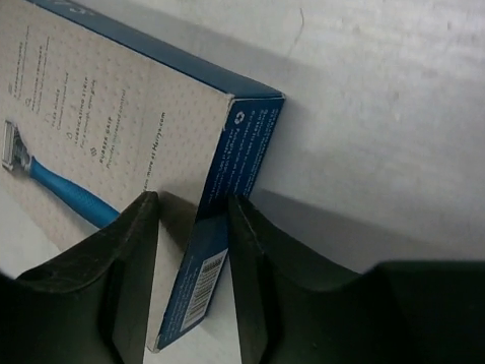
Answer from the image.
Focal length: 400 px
I need the approach-axis distance from the fingertips to the blue razor.
-> 0.016 m
am i left of the blue razor
a: Yes
b: No
-> b: No
